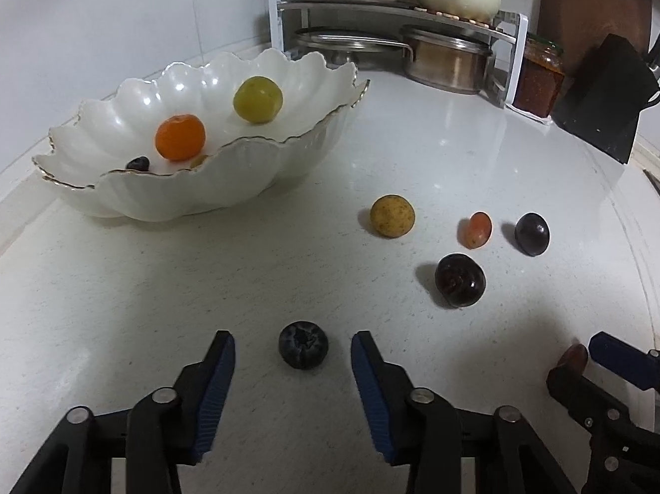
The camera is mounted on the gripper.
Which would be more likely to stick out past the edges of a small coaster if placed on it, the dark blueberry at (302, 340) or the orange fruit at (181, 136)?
The orange fruit
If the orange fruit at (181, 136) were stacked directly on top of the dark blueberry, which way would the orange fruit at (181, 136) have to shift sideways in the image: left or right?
Right
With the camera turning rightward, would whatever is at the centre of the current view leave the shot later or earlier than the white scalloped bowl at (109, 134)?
Later
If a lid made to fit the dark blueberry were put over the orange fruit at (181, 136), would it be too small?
Yes
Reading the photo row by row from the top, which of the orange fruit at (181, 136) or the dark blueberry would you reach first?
The orange fruit
